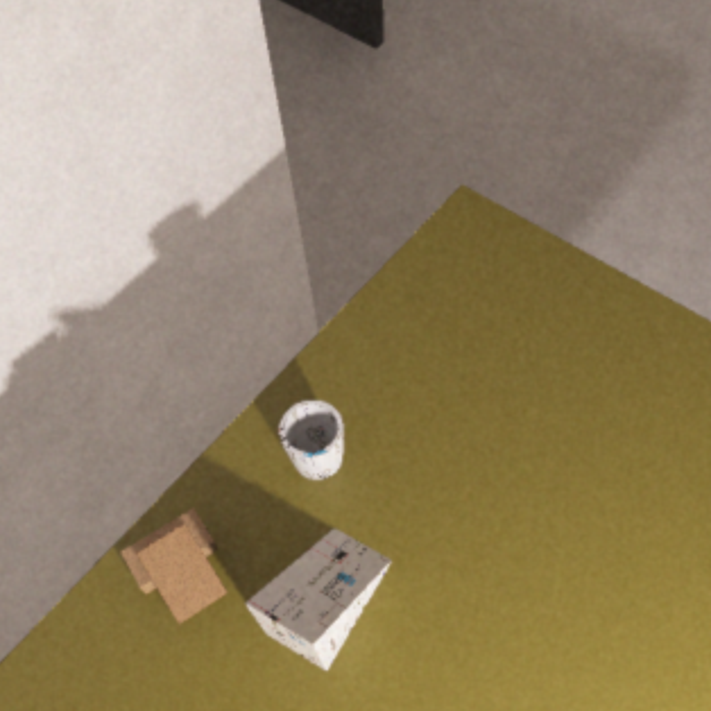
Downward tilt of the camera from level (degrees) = 58 deg
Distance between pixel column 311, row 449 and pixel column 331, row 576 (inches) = 5.8in
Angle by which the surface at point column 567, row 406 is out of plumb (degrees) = 90 deg
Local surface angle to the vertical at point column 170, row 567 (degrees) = 63 deg
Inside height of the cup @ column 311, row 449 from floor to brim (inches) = 2.3in
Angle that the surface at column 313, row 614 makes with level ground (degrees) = 44 deg
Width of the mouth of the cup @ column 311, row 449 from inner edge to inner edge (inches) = 1.9in
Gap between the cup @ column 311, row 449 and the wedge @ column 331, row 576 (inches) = 2.0in
